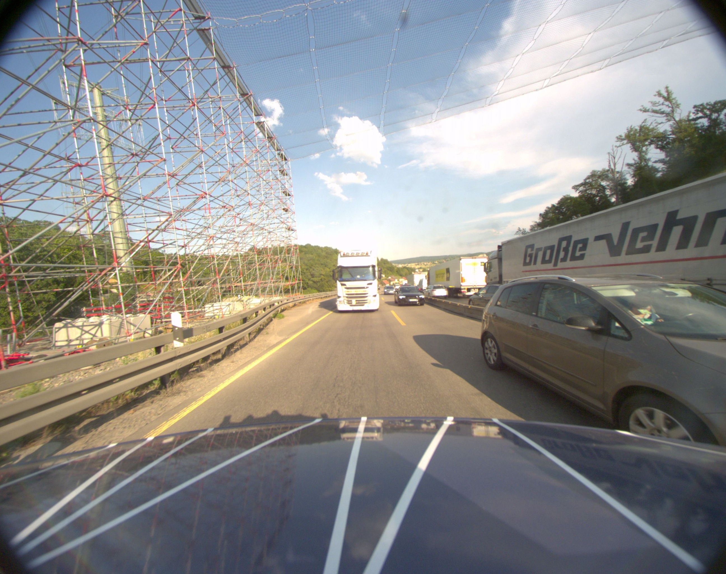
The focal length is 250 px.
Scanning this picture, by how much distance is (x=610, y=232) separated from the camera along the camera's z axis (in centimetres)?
901

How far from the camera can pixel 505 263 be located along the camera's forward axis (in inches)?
624

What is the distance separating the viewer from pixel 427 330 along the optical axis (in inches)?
359

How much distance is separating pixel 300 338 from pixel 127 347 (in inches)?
234

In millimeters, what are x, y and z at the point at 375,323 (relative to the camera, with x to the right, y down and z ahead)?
(504, 1477, 11338)

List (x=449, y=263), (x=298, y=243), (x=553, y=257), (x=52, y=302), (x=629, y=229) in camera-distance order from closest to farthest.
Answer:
(x=629, y=229) → (x=553, y=257) → (x=449, y=263) → (x=298, y=243) → (x=52, y=302)

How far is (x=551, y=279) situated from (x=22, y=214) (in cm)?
2167

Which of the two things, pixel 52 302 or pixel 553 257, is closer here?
pixel 553 257

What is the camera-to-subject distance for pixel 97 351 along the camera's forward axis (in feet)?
23.1

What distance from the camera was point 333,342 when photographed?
774cm

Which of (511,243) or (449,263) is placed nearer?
(511,243)

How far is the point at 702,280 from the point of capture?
653 cm

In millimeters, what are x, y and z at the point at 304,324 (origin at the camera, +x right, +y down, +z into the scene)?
(-2724, 1564, 11540)

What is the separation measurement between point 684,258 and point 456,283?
18431 mm

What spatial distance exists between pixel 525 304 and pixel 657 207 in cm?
790

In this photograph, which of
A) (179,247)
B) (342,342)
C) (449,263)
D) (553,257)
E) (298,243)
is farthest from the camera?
(298,243)

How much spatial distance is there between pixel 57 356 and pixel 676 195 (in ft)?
56.0

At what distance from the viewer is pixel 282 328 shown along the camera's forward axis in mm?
10609

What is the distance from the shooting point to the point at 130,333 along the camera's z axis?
8579 millimetres

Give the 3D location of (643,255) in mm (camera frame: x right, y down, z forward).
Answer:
(8697, -1066, 7944)

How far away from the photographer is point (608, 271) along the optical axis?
359 inches

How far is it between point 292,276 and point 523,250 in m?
21.2

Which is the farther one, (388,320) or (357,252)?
(357,252)
